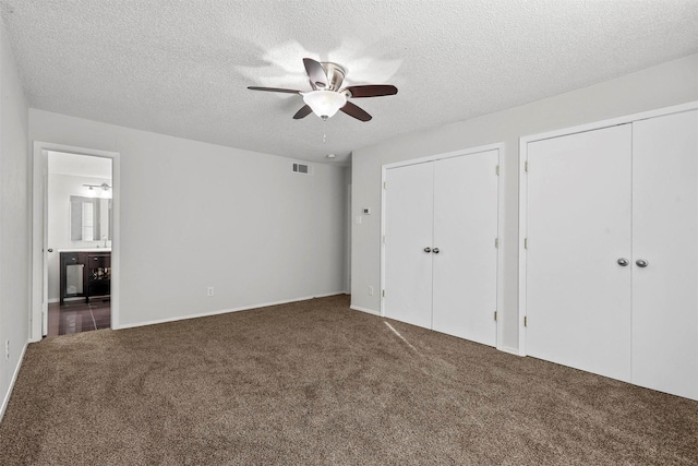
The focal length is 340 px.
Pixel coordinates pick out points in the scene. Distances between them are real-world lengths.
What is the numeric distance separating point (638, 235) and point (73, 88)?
4659 mm

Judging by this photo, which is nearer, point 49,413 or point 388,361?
point 49,413

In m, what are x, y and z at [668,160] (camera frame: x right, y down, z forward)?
(2.25, -0.51, 2.42)

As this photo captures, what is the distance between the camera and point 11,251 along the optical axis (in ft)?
7.85

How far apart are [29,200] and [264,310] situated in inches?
112

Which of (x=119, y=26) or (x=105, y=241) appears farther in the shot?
(x=105, y=241)

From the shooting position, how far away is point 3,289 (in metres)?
2.12

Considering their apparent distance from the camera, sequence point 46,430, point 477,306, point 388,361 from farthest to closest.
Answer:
point 477,306
point 388,361
point 46,430

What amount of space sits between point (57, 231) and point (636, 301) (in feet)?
25.6

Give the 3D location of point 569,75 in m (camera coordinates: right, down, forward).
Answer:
(1.68, -1.19, 2.60)

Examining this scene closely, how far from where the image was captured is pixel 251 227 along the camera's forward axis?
5047 millimetres

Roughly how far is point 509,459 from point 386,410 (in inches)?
28.4

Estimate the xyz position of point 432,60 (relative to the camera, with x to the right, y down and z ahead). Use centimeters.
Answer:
(58, -120, 239)

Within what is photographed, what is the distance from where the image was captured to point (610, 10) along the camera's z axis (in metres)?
1.86

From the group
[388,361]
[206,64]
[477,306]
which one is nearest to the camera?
[206,64]

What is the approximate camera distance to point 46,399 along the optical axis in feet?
7.33

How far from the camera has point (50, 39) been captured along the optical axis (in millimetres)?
2150

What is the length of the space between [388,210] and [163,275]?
9.69ft

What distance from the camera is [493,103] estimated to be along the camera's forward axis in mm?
3137

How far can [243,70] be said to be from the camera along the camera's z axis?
2533 mm

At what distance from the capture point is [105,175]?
244 inches

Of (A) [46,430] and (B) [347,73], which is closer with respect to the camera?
(A) [46,430]

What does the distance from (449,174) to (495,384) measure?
2.15m
